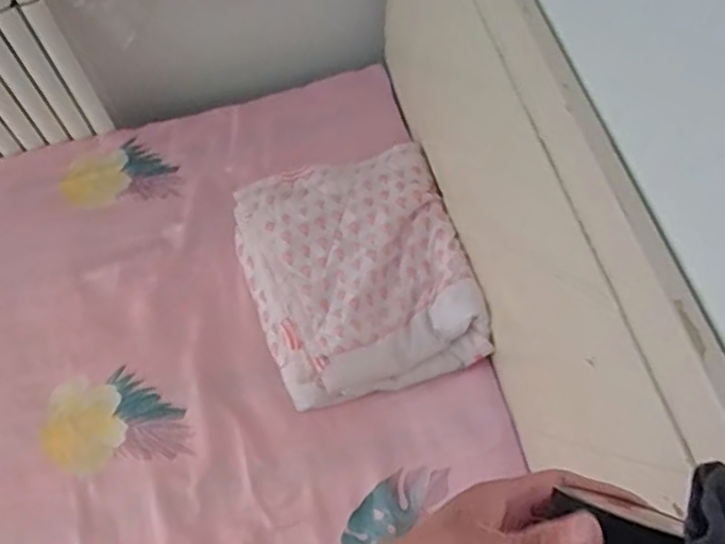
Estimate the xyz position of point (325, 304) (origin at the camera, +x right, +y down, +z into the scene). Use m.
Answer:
(-0.072, 0.064, 1.327)

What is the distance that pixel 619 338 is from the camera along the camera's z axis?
887 millimetres

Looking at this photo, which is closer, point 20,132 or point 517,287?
point 517,287

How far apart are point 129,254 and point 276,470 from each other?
1.948ft

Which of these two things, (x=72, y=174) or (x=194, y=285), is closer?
(x=194, y=285)

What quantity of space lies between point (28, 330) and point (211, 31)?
77.5cm

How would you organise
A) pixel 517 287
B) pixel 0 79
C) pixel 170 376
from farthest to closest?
pixel 0 79, pixel 170 376, pixel 517 287

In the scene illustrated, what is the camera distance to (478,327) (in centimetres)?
128.9

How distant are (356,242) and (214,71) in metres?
0.606

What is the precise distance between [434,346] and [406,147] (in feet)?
1.576

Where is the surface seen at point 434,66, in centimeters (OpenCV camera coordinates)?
(16.0, -46.0, 151.5)

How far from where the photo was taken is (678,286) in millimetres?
813

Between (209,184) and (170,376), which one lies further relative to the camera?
(209,184)

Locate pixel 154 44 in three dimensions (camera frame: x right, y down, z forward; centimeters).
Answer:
(-47.2, -51.7, 153.7)

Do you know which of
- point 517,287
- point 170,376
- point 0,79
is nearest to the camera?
point 517,287

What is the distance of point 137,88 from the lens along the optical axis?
5.358 feet

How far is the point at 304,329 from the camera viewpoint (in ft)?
4.271

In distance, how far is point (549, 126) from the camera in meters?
1.014

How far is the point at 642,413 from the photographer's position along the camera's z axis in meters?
0.850

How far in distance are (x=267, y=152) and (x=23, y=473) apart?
861 millimetres

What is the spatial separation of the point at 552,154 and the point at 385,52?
851 mm

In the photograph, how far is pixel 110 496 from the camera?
4.151ft

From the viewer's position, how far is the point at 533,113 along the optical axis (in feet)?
3.428
